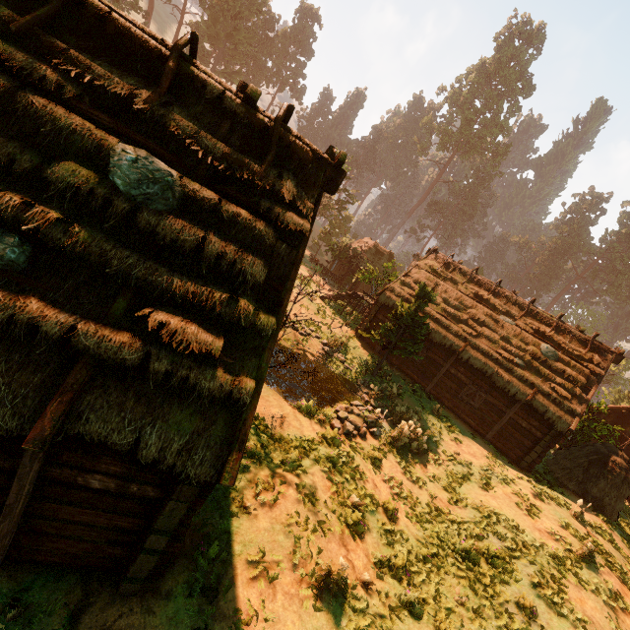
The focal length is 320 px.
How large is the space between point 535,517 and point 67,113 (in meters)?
16.9

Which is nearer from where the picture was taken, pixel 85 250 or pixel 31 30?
pixel 85 250

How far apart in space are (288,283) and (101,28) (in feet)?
16.9

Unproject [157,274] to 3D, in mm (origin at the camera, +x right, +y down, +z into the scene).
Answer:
(-2185, -568, 4383)

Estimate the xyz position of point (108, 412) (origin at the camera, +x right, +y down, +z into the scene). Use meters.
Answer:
(-2.42, 1.15, 3.70)

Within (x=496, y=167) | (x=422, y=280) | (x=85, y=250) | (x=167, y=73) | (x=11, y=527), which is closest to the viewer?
(x=85, y=250)

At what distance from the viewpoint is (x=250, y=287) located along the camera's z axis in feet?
17.0

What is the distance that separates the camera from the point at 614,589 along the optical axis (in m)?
9.59

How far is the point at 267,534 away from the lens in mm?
7082

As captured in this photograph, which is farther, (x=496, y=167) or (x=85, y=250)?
(x=496, y=167)

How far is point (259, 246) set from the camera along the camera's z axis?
5344 millimetres

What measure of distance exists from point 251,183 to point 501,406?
18.1 m

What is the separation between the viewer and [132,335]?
13.2 feet

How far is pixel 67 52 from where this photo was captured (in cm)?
473

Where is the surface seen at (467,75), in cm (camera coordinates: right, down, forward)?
(3033, -4780, 6281)

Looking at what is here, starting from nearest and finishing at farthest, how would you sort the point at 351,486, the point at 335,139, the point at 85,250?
1. the point at 85,250
2. the point at 351,486
3. the point at 335,139

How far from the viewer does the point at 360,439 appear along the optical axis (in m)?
13.2

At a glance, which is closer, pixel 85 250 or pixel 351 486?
pixel 85 250

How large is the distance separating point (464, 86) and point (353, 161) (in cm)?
2899

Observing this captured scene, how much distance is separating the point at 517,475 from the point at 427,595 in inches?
378

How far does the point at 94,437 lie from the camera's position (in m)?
3.75

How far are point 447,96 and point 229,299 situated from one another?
260 ft

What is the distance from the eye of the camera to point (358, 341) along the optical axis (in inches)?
861
